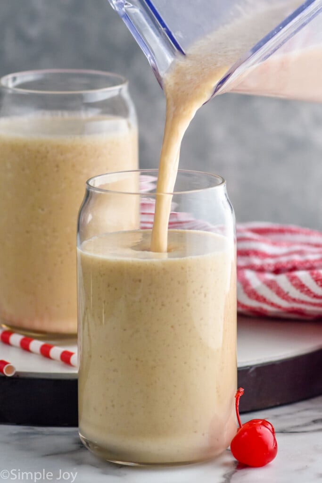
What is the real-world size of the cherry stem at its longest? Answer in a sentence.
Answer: It's 1.9 cm long.
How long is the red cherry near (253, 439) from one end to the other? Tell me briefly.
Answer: Around 3.7 cm, longest side.
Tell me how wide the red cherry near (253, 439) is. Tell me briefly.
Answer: The red cherry near (253, 439): about 2.2 cm.
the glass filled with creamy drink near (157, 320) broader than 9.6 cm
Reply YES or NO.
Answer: NO
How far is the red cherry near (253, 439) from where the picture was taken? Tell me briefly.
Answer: Depth: 55.8 cm.
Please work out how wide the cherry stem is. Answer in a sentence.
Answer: I'd put it at 0.2 cm.
